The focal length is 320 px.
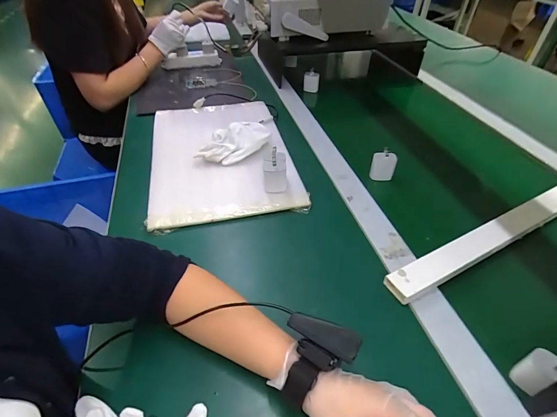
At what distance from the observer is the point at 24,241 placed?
251mm

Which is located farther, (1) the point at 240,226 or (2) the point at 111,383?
(1) the point at 240,226

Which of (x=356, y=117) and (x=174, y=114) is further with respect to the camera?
(x=356, y=117)

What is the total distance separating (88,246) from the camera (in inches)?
11.91

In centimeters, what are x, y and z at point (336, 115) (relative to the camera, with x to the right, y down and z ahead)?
(18.9, -30.4, 104.3)

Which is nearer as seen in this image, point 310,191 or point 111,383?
point 111,383

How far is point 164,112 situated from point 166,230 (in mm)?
383

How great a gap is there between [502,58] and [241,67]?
0.914 metres

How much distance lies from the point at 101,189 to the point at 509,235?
0.925 m

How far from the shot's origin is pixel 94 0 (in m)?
0.809

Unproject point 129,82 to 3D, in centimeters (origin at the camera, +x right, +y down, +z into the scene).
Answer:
(-40.3, -34.2, 86.6)

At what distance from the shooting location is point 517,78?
1031 millimetres

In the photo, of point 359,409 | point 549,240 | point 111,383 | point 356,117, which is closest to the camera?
point 359,409

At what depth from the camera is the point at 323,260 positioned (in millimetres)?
510

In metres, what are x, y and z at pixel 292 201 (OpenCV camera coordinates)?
(0.024, -0.013, 0.562)

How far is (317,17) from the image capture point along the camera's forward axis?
2.944ft

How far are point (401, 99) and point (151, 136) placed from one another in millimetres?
693

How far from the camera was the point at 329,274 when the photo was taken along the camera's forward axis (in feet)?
1.647

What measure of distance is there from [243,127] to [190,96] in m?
0.264

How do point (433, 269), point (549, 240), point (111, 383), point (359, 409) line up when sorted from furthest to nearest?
point (549, 240) > point (433, 269) > point (111, 383) > point (359, 409)

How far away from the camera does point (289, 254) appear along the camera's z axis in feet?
1.739

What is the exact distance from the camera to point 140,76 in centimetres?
88.6

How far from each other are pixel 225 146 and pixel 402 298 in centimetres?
41.7
